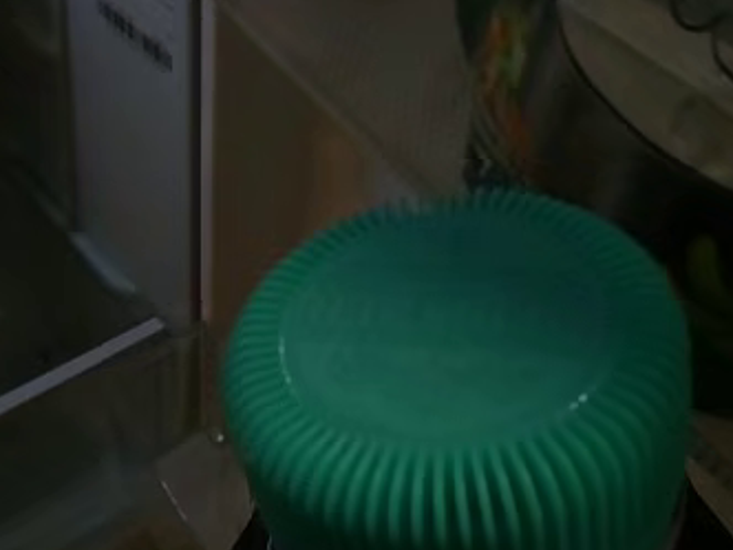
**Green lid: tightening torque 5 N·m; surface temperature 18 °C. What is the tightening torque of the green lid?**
5 N·m

**How far is the spot at x=453, y=464 from me, looking through this camera? Roughly is fine.**
Somewhere near 6 cm.

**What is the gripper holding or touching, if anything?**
It appears to be holding or touching the green ridged lid at the bottom of the view.

**The surface at x=168, y=252 nearer to the lens than the surface at x=378, y=341? True or false?**
false

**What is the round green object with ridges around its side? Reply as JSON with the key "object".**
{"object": "lid"}

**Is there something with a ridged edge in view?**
Yes, there is.

